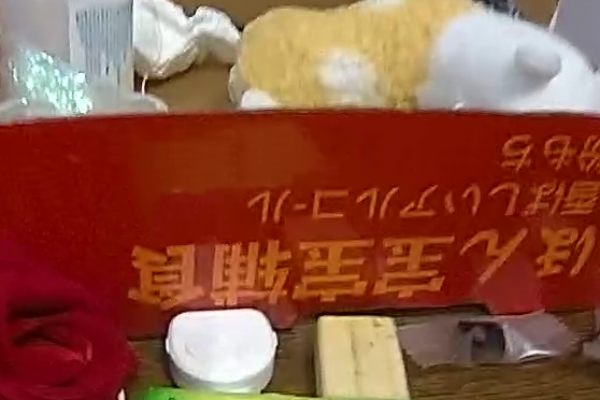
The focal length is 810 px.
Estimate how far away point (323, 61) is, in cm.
26.9
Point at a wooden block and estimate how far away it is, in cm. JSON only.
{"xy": [358, 358], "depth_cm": 20.6}
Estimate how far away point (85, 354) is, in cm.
16.7
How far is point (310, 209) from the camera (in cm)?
19.9
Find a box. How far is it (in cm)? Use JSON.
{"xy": [365, 210], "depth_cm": 20.2}
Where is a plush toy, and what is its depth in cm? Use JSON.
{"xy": [396, 58], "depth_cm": 27.3}
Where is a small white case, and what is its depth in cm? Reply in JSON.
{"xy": [218, 350], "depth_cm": 20.5}
